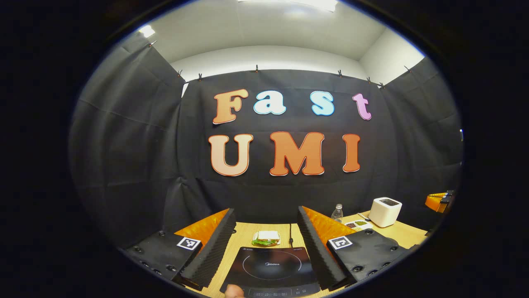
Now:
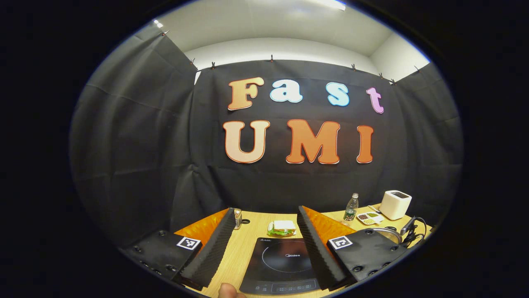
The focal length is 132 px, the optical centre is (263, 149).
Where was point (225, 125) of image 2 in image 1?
[210, 139]
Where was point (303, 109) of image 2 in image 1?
[286, 121]
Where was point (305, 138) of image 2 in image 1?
[288, 151]
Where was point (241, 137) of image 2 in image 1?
[226, 151]
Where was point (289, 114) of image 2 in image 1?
[273, 127]
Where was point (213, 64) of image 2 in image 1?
[200, 76]
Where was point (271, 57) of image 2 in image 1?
[256, 67]
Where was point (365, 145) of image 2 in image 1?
[351, 153]
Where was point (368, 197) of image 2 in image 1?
[358, 205]
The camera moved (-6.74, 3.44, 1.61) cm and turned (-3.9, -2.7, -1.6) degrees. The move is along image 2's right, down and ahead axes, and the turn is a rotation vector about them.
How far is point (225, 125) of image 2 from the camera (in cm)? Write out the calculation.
Same point in image 1: (210, 139)
Lens distortion: small
With the camera's turn undone = (210, 139) rotated by (3.9, 2.7, 1.6) degrees = (217, 129)
Disparity in x = 217 - 225 = -8 px, too small to triangulate
Depth by eye ~ 90.1 cm
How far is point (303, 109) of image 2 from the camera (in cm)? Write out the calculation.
Same point in image 1: (286, 121)
Lens distortion: too large to triangulate
Depth by eye ~ 83.9 cm
